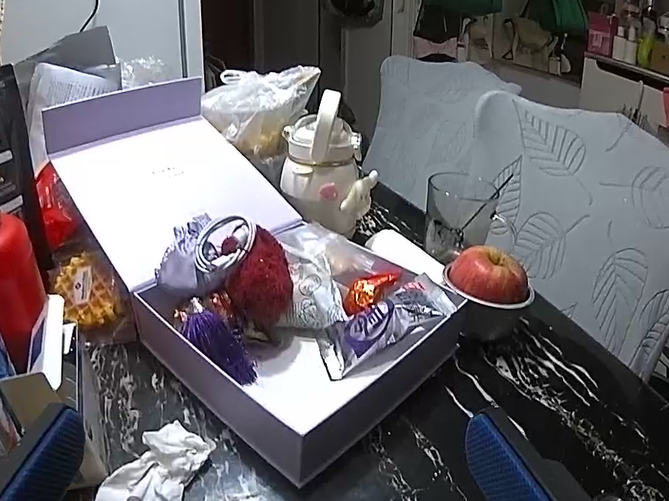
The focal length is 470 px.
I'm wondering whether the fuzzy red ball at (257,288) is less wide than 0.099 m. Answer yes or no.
Yes
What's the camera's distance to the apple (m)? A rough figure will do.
0.40 m
